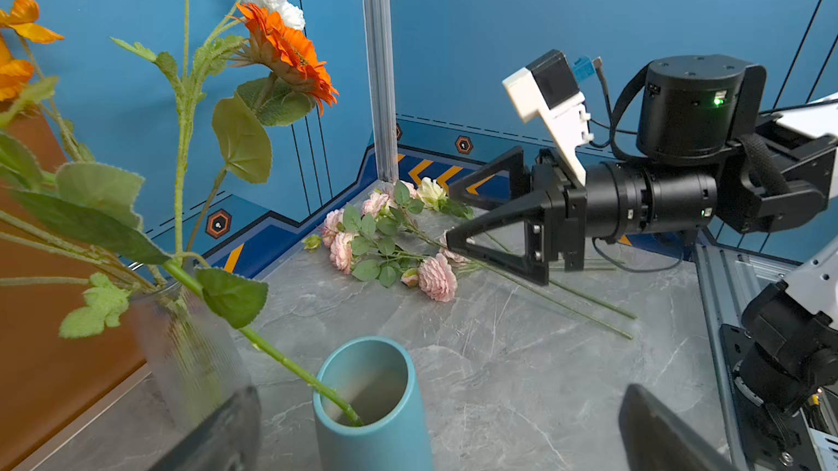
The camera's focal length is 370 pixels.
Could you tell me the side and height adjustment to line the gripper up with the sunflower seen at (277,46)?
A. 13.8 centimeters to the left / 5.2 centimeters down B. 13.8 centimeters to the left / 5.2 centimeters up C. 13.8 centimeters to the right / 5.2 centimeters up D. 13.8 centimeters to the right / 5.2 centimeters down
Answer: B. 13.8 centimeters to the left / 5.2 centimeters up
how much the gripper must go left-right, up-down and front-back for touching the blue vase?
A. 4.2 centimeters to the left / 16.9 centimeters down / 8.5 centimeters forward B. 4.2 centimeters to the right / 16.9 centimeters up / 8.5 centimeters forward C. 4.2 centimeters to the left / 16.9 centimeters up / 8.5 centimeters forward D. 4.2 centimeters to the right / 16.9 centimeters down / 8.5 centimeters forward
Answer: A. 4.2 centimeters to the left / 16.9 centimeters down / 8.5 centimeters forward
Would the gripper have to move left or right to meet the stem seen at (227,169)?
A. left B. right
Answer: A. left
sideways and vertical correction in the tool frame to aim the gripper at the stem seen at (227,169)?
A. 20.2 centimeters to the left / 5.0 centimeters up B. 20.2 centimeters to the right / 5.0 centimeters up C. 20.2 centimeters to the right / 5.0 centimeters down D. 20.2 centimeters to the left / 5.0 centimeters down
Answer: D. 20.2 centimeters to the left / 5.0 centimeters down
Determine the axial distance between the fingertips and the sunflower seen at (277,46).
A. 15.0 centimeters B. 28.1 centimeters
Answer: B. 28.1 centimeters
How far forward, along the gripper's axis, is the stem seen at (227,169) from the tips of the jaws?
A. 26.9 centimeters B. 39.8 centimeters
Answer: A. 26.9 centimeters
